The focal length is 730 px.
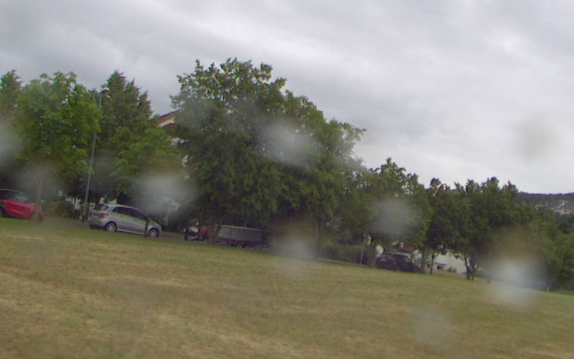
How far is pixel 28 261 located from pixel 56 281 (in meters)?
2.96

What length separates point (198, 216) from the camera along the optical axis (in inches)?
2396

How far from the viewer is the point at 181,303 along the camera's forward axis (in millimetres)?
11144

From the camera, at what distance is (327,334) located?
1003 cm

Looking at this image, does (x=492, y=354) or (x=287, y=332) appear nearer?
(x=287, y=332)

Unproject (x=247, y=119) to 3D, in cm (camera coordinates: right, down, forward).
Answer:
(-217, -324, 4176)

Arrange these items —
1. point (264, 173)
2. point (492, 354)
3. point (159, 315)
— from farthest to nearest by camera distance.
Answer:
1. point (264, 173)
2. point (492, 354)
3. point (159, 315)

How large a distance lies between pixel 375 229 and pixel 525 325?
31133 millimetres

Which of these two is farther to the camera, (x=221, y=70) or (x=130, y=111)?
(x=130, y=111)

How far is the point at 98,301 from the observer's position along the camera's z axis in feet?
32.8

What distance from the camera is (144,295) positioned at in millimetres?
11392

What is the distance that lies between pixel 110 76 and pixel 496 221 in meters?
32.7

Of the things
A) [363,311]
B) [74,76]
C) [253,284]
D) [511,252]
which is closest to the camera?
[363,311]

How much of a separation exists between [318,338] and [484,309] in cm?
1183

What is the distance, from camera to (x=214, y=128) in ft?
132

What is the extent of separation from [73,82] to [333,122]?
52.3 ft

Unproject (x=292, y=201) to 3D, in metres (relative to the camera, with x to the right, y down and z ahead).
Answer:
(0.36, 1.24, 42.40)

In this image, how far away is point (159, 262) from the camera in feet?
65.5

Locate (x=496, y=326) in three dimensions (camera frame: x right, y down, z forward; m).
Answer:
(4.57, 3.07, 15.54)

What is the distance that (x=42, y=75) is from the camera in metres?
35.1

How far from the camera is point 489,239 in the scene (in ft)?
194

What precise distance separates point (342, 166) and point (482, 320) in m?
28.2

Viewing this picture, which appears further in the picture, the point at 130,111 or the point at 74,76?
the point at 130,111
